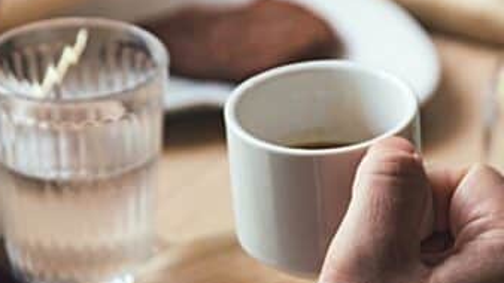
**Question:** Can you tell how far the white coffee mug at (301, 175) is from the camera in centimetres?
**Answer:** 107.4 centimetres

